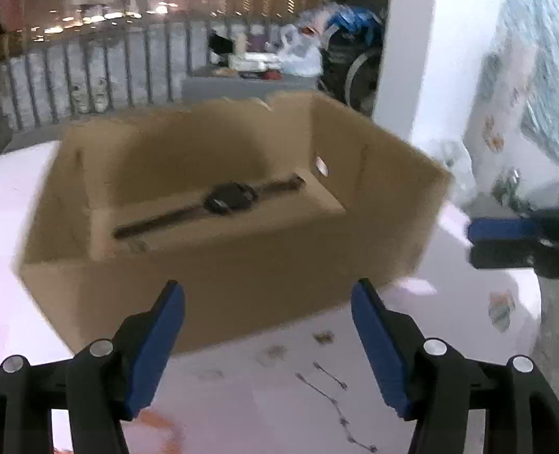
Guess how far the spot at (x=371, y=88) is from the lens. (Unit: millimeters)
1747 millimeters
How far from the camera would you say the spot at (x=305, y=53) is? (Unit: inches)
49.0 inches
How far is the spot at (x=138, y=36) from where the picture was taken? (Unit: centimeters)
175.9 centimeters
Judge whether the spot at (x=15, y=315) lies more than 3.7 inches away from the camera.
yes
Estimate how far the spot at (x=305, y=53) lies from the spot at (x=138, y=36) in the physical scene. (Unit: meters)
1.312 meters
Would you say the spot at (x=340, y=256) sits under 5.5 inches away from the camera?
no
